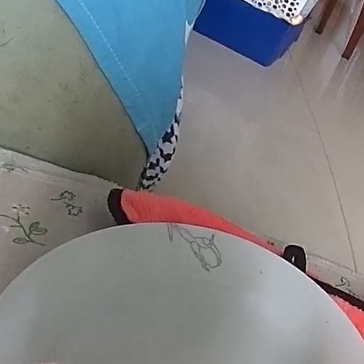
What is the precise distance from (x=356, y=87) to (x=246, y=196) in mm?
1277

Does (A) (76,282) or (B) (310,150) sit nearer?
(A) (76,282)

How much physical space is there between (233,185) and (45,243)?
0.799 meters

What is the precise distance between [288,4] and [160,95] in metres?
1.423

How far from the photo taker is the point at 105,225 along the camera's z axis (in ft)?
0.994

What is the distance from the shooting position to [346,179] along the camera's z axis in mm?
1298

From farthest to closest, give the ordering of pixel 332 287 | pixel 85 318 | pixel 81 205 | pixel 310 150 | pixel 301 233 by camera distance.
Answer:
1. pixel 310 150
2. pixel 301 233
3. pixel 81 205
4. pixel 332 287
5. pixel 85 318

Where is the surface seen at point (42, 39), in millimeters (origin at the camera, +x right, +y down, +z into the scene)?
(-82, -90, 295)

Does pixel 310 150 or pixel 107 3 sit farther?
pixel 310 150

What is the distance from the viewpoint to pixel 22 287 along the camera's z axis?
0.716 ft

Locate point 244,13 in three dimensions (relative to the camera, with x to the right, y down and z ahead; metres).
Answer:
(0.239, -0.584, 1.673)

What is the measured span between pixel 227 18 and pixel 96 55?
4.957 ft

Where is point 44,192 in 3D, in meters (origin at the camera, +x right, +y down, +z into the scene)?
(-0.087, 0.006, 0.309)

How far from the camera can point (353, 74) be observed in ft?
7.239

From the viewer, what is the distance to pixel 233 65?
1645mm

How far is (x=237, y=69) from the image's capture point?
5.343 ft

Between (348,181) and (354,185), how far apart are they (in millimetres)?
20

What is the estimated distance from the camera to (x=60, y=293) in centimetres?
22.6

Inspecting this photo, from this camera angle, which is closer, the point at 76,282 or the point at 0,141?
the point at 76,282

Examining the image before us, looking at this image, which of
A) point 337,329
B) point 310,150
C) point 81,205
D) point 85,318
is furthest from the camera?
point 310,150

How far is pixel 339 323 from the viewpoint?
26.1cm

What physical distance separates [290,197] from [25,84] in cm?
86.6

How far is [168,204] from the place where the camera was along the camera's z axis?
0.950ft
